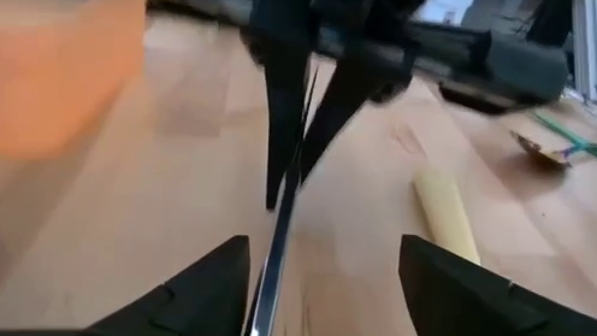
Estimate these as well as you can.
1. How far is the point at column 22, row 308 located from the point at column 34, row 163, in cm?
9.2 centimeters.
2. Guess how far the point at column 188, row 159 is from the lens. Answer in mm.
218 millimeters.
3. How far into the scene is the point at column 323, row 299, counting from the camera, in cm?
15.1 centimeters.
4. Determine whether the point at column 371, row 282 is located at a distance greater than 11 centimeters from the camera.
Yes.
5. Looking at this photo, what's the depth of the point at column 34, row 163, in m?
0.194 meters.
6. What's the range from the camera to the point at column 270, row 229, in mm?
180 millimeters.
